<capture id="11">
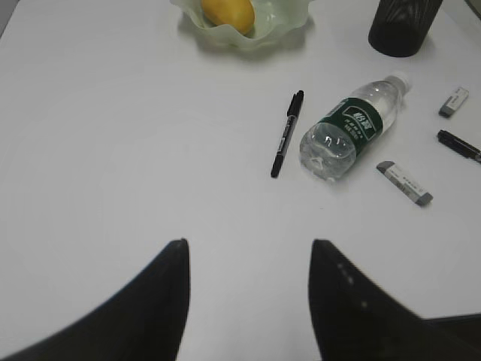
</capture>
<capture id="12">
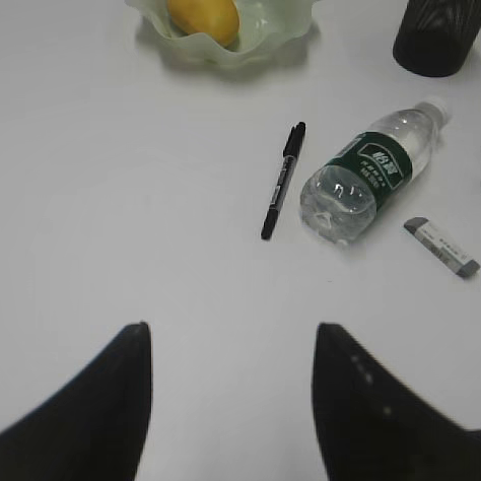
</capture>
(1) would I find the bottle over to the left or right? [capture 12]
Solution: right
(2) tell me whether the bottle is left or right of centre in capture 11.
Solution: right
